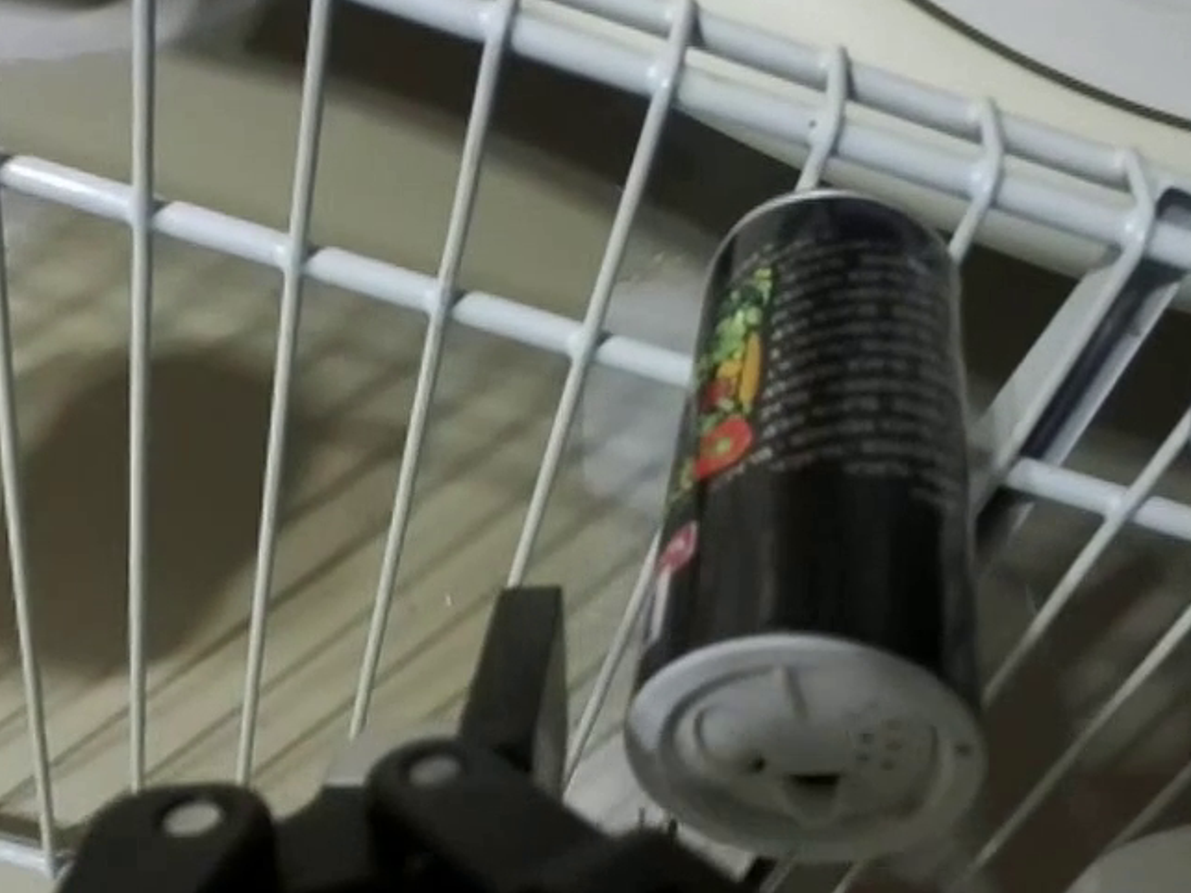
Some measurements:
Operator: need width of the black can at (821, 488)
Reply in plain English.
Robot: roughly 3.8 cm
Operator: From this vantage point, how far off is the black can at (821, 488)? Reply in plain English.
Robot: The camera is 15.7 cm from the black can at (821, 488).
